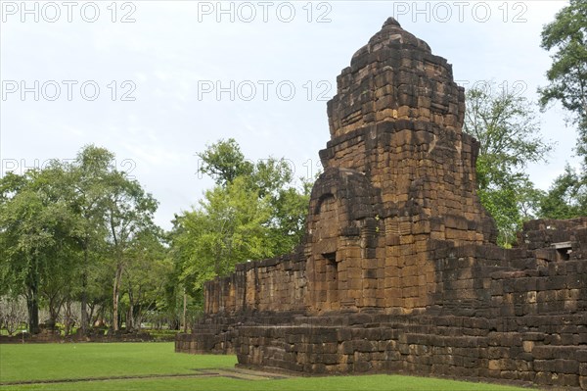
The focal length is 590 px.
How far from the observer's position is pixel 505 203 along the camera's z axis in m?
33.8

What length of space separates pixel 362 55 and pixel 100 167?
29.7 meters

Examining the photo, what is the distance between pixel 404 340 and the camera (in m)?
14.3

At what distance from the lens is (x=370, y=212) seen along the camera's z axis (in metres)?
17.1

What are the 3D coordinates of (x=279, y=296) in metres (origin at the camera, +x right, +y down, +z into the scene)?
(-0.57, 4.07, 23.69)

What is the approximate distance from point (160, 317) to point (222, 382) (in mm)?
67389

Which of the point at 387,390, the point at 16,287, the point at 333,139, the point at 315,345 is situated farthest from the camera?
the point at 16,287

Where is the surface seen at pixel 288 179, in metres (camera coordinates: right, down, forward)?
(-0.45, -1.29, 48.47)

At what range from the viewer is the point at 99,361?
18.1m

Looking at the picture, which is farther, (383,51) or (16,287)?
(16,287)

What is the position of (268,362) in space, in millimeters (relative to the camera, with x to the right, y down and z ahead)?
(-638, 4254, 14984)

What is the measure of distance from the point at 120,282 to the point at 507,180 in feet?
103

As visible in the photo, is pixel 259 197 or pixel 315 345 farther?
pixel 259 197

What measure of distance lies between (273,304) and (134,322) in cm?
4227

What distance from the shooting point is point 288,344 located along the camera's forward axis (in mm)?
14195

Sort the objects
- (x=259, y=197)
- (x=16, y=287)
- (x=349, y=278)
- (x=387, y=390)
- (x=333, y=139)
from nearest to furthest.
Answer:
(x=387, y=390), (x=349, y=278), (x=333, y=139), (x=16, y=287), (x=259, y=197)

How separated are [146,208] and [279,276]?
2541 centimetres

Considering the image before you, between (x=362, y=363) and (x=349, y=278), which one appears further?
(x=349, y=278)

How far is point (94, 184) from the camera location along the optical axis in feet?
138

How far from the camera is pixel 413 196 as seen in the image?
55.8 ft

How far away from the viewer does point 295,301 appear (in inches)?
886

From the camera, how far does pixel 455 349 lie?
1275 cm

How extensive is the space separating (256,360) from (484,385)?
640 cm
